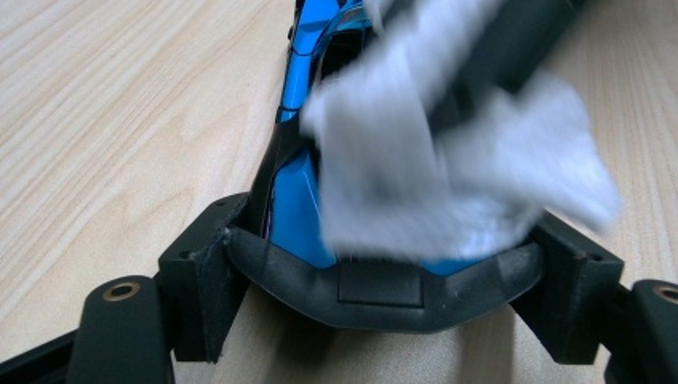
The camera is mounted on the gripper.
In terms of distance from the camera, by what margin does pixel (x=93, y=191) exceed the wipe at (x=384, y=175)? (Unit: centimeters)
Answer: roughly 6.6 cm
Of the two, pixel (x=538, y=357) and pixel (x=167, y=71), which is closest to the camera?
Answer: pixel (x=538, y=357)
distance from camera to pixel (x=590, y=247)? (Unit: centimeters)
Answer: roughly 6.4 cm
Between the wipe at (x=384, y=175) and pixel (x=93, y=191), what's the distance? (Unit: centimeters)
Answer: roughly 11.5 cm
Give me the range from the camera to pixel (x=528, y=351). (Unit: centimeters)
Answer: roughly 9.3 cm
